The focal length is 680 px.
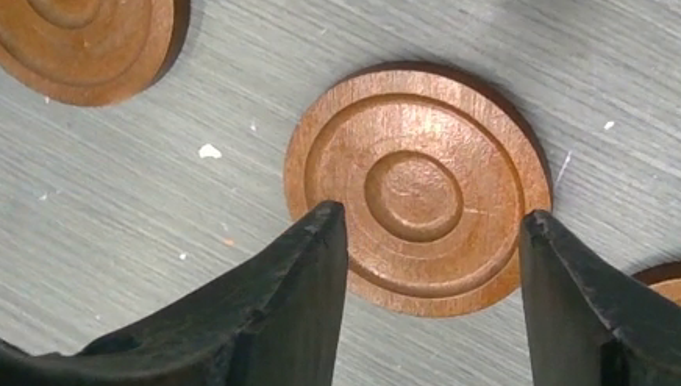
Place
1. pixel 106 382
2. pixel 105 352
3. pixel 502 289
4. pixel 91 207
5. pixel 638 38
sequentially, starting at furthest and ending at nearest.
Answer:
pixel 91 207, pixel 502 289, pixel 638 38, pixel 105 352, pixel 106 382

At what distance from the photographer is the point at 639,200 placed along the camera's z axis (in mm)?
243

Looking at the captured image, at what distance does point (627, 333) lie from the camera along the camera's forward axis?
0.076 m

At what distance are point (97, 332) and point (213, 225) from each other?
115mm

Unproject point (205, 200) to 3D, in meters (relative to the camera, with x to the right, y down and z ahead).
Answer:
(-0.060, 0.003, 0.324)

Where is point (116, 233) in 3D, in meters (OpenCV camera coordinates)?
(-0.108, 0.019, 0.355)

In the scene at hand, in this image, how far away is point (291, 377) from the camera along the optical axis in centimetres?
10.1

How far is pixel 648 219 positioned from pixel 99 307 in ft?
0.935

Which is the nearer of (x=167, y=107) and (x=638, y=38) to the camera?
(x=638, y=38)

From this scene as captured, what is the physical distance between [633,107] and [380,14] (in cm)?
9.9

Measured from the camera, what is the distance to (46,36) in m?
0.302

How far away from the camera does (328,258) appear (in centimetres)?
12.7

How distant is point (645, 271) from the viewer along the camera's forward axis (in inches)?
9.99

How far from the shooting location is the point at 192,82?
295 millimetres

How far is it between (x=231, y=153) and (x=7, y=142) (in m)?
0.123

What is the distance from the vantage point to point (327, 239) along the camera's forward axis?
12.7 cm

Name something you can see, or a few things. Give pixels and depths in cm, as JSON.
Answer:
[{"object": "ringed coaster", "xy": [414, 186], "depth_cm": 26.9}]

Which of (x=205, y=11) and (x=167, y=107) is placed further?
(x=167, y=107)
